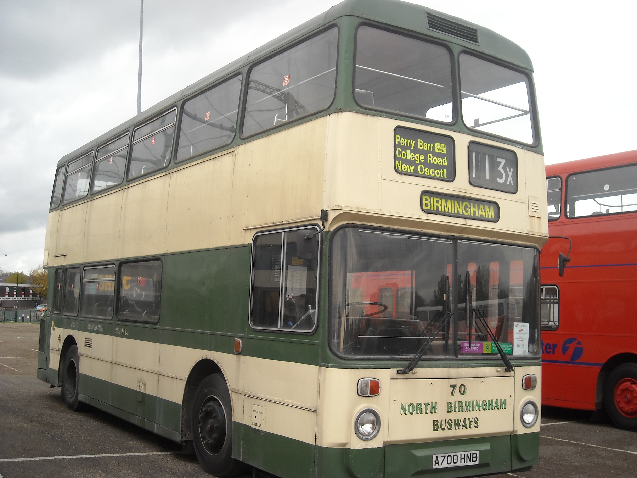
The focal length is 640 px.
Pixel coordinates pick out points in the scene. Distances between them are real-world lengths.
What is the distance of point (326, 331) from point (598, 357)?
7.35 meters

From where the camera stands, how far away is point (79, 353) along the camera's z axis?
11.0 metres

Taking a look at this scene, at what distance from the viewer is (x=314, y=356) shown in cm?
530

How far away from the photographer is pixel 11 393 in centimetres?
1279

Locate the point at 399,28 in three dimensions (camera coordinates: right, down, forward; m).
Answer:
(0.74, -1.93, 5.84)

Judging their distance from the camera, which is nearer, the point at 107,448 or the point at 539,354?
the point at 539,354

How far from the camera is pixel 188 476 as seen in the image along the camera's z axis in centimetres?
677

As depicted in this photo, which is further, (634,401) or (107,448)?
(634,401)

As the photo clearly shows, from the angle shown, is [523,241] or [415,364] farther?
[523,241]

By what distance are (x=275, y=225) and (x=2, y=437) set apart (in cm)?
530

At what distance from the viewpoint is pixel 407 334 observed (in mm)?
5438

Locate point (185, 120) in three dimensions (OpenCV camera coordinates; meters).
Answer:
(-1.71, -1.53, 8.23)

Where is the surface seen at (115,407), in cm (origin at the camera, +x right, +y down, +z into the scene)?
(-300, 248, 941)

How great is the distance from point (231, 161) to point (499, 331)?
10.8 feet

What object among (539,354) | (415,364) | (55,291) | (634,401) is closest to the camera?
(415,364)

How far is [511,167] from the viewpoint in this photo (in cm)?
641

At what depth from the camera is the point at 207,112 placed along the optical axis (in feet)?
25.5

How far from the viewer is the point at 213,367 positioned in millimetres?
7086

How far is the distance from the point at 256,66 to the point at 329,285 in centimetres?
290

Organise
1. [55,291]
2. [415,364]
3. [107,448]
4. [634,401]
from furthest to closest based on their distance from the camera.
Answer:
1. [55,291]
2. [634,401]
3. [107,448]
4. [415,364]

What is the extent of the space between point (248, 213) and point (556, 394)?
7512 millimetres

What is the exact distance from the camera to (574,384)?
11078mm

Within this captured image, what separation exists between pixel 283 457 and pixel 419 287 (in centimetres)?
190
